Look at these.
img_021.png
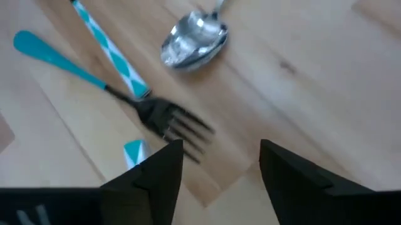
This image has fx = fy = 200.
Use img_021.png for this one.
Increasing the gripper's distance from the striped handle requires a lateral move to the right.
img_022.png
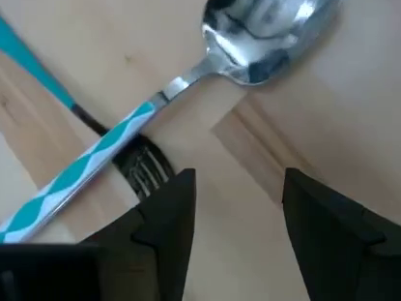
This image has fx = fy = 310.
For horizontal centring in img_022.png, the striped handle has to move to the right.
